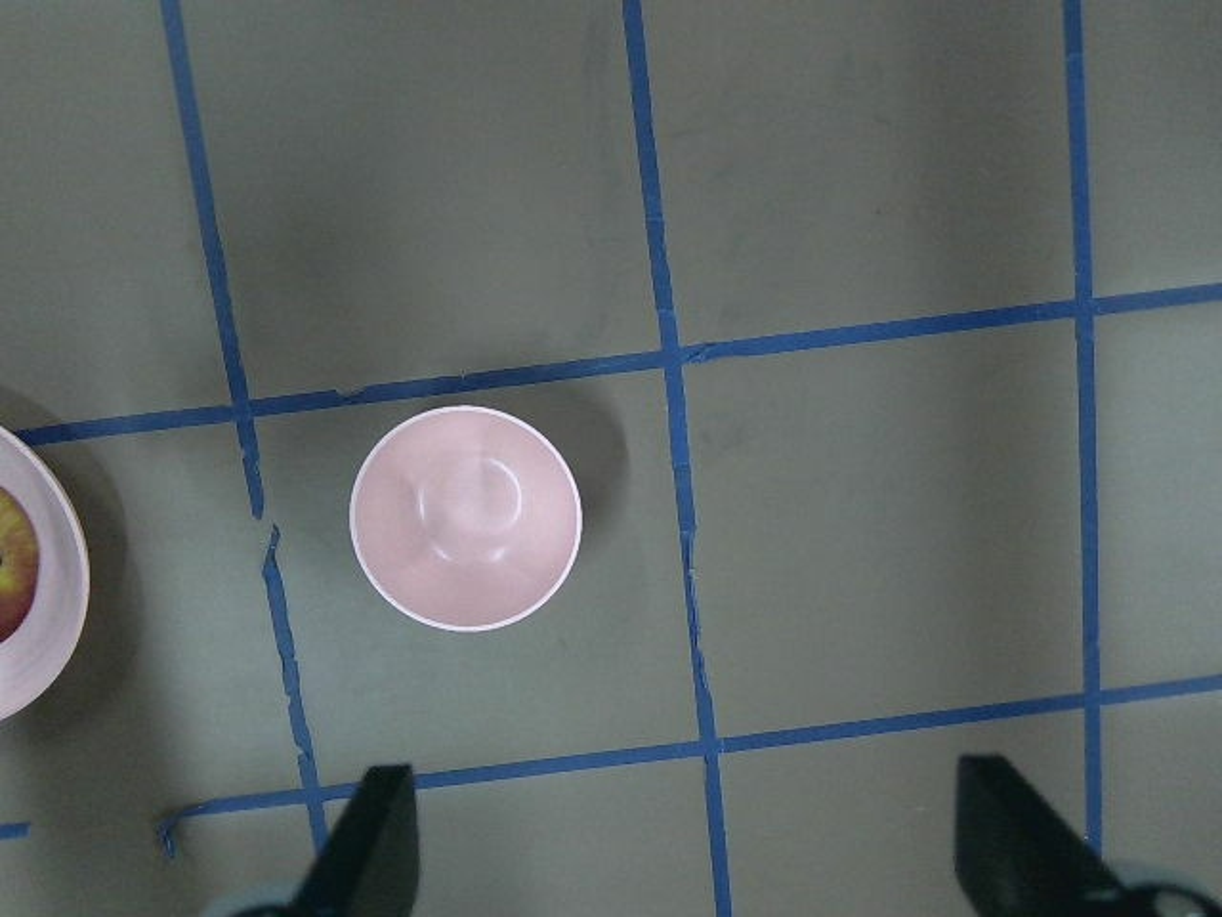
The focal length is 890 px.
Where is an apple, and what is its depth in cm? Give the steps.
Location: (20, 543)
Edges: (19, 505), (19, 627)
Size in pixels = 627 - 505 = 122 px
Physical size ≈ 7.2 cm
Distance from the camera = focal length * physical size / size in pixels = 890 * 7.2 / 122 = 52.5 cm
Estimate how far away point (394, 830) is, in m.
0.132
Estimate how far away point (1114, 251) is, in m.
0.496
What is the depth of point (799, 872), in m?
0.550
